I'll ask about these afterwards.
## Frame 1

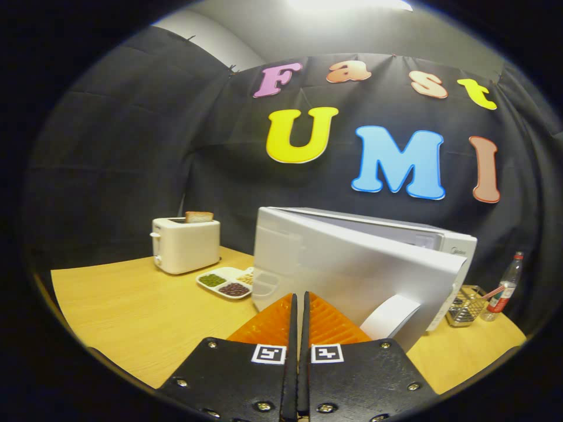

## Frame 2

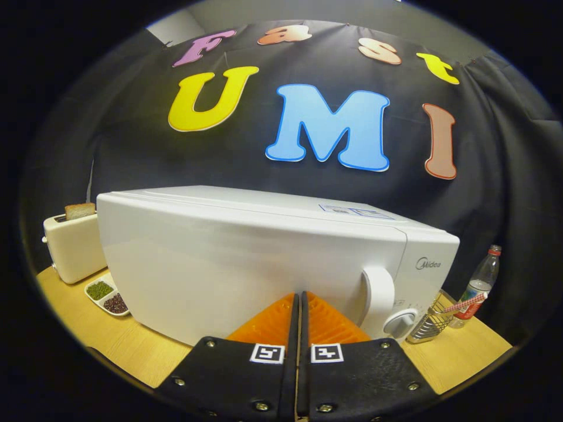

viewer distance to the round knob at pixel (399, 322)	128 mm
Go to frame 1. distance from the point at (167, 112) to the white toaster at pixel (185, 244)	788 mm
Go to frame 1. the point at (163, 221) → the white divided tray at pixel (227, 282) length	267 mm
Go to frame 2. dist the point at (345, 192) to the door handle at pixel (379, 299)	398 mm
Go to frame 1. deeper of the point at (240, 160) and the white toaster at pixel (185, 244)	the point at (240, 160)
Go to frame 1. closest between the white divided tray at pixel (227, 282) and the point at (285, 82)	the white divided tray at pixel (227, 282)
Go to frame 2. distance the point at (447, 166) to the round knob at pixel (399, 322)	554 mm
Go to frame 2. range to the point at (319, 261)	127 mm
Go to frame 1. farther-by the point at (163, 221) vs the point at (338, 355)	422 mm
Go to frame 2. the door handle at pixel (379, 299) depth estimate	105 mm
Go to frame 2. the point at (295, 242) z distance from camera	126 mm
